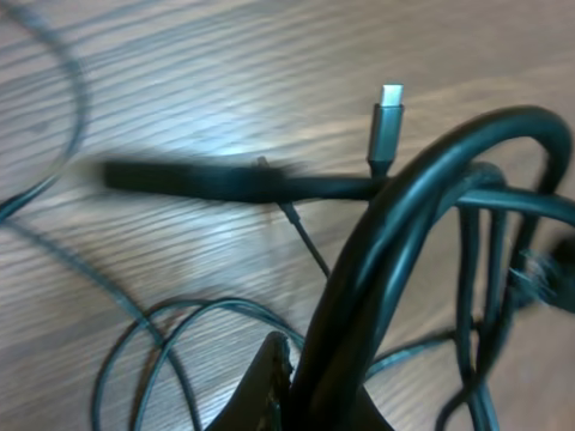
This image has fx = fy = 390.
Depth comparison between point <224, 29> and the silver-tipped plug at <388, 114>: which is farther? point <224, 29>
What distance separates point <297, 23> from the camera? 27.9 centimeters
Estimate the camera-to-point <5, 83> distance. 22.3 centimeters
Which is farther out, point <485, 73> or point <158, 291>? point <485, 73>
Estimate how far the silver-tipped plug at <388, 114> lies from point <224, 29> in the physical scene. 17.9 centimeters
